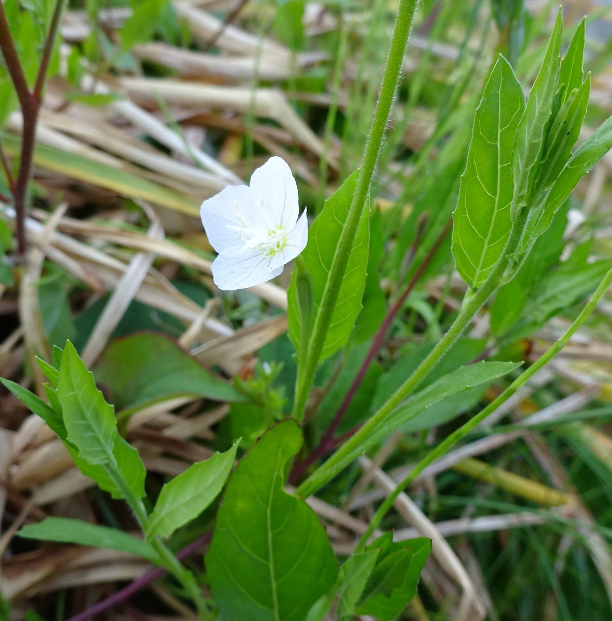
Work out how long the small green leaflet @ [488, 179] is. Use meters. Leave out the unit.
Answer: 0.041
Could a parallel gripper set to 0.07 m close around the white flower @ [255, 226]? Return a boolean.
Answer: true
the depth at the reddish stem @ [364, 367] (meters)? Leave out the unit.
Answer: 0.241
